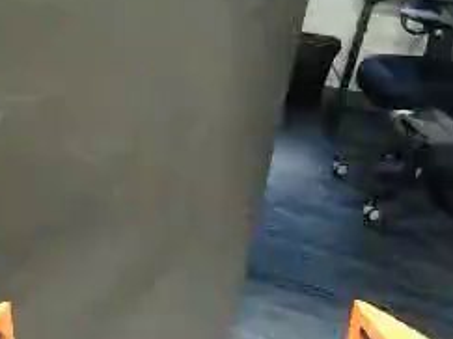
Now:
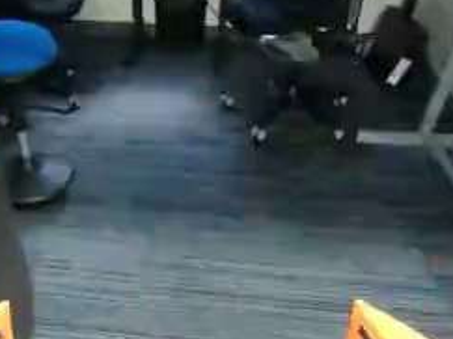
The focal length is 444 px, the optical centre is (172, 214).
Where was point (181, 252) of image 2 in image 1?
[269, 332]
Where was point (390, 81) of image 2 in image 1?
out of view
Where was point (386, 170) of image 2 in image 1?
out of view
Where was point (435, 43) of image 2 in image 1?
out of view
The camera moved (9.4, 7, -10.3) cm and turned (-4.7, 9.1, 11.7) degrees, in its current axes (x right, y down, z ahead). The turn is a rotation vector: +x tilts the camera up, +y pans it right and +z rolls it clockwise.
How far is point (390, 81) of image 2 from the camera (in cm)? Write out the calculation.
Same point in image 1: out of view, so can't triangulate
Depth by eye: about 243.0 cm
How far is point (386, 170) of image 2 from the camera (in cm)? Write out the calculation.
Same point in image 1: out of view, so can't triangulate
Depth by eye: about 180.2 cm
